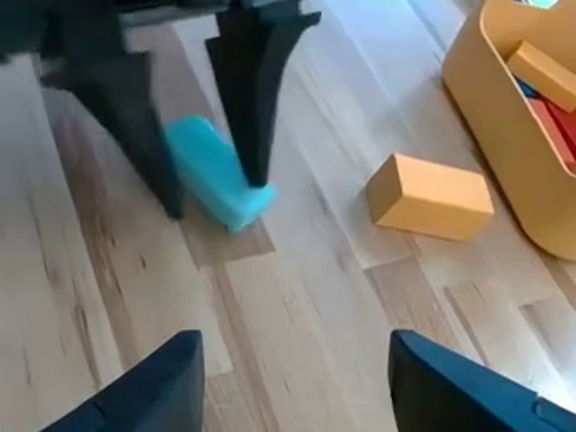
Would pushing the teal block at pixel x=211, y=171 to the left, as seen from the camera, move it toward the orange block at pixel x=429, y=195? no
Counting pixel columns from the left edge, does the teal block at pixel x=211, y=171 sit in a higher-numbered column than the orange block at pixel x=429, y=195? no
